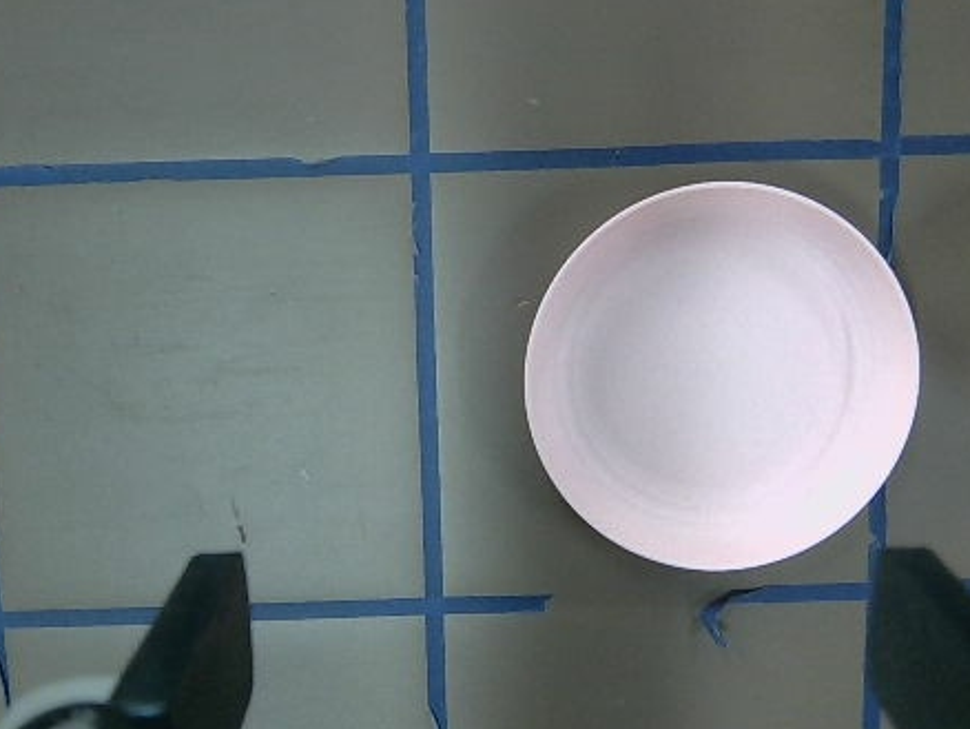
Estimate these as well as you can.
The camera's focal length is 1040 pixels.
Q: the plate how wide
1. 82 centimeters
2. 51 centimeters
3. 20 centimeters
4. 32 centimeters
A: 3
